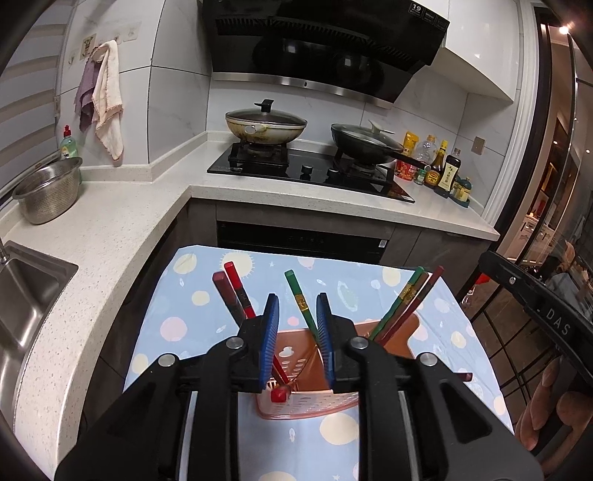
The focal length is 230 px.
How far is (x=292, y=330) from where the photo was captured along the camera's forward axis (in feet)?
0.650

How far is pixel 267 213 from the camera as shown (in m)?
0.674

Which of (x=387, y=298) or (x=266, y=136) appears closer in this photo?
(x=387, y=298)

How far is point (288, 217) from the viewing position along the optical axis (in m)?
0.686

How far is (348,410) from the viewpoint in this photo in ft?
0.822

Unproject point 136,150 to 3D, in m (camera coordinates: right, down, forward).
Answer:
(-0.477, -0.267, 0.516)

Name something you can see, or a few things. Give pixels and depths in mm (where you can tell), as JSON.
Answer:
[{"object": "blue dotted cloth", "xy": [200, 296], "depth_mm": 369}, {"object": "pink perforated utensil basket", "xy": [308, 402], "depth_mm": 178}, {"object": "black hob", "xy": [308, 174], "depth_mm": 781}, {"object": "steel colander", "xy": [48, 192]}, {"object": "sink", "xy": [22, 296]}]

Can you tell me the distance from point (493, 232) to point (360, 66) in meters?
0.973

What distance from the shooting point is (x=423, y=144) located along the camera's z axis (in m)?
1.064

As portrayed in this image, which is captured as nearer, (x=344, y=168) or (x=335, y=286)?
(x=335, y=286)

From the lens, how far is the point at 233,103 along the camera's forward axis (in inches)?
37.70

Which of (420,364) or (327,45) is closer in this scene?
(420,364)

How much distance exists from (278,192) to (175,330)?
0.457m

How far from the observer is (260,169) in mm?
757

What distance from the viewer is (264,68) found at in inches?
31.43

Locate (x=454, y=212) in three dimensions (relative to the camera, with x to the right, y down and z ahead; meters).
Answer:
(0.702, -0.124, 0.837)

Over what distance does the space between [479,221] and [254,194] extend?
1034mm

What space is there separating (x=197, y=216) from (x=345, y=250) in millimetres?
507
